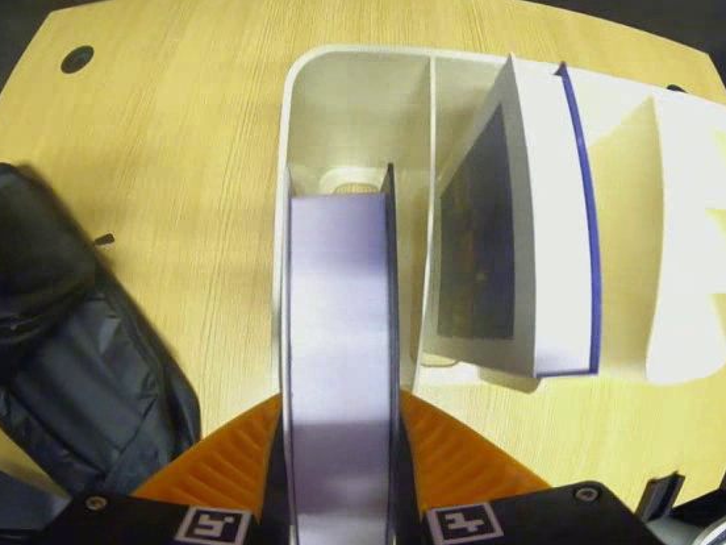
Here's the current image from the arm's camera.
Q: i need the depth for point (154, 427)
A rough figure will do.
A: 0.31 m from the camera.
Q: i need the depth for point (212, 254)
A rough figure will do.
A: 0.38 m from the camera.
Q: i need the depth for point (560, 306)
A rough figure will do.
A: 0.15 m from the camera.
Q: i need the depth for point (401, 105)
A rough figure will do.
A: 0.27 m from the camera.
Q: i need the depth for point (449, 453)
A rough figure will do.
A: 0.10 m from the camera.
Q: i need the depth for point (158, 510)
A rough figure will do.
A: 0.07 m from the camera.
